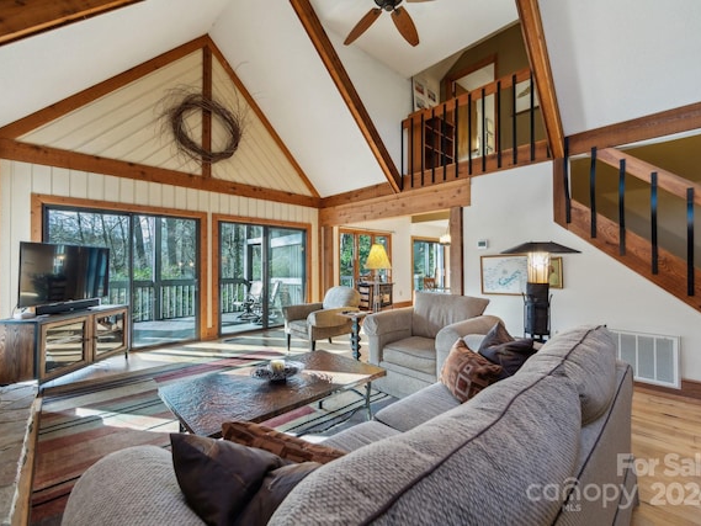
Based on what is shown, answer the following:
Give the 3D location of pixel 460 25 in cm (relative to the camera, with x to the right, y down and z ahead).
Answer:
(143, -310, 428)

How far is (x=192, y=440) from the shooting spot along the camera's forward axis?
0.75m

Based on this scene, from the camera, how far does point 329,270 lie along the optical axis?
6.89m

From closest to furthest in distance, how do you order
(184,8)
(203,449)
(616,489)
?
(203,449)
(616,489)
(184,8)

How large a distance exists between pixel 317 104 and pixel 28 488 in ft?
17.2

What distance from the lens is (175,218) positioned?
201 inches

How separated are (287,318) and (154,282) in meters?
2.09

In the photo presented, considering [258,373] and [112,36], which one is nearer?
[258,373]

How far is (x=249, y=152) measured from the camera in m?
5.92

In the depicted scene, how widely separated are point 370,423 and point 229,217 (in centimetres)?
477

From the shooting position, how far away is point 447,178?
483 centimetres

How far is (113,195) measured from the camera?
451cm

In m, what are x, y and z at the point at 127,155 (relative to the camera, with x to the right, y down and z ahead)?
(-3.14, -1.51, 4.63)

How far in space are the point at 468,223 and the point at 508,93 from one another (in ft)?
9.53

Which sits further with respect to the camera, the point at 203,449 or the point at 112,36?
the point at 112,36

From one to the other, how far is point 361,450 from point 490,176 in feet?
14.7

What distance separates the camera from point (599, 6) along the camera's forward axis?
2874mm

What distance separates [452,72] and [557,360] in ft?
22.9

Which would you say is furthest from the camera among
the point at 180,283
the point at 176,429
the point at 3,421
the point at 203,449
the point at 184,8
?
the point at 180,283

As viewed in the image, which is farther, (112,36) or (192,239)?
(192,239)

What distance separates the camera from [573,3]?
2.93 meters

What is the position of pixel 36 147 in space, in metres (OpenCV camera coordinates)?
(-3.80, -1.40, 3.96)

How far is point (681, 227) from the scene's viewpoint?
4141 millimetres
